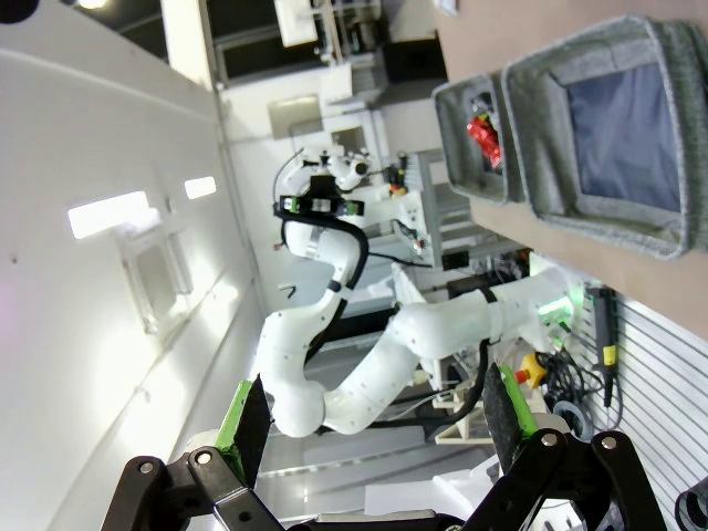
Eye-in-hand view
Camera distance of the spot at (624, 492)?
In camera coordinates, the spot at (624, 492) has a depth of 0.07 m.
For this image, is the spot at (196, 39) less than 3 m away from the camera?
Nope
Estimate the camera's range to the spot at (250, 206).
Relative to the camera, the spot at (250, 206) sits at a depth of 5.73 m.
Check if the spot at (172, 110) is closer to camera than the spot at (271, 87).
Yep
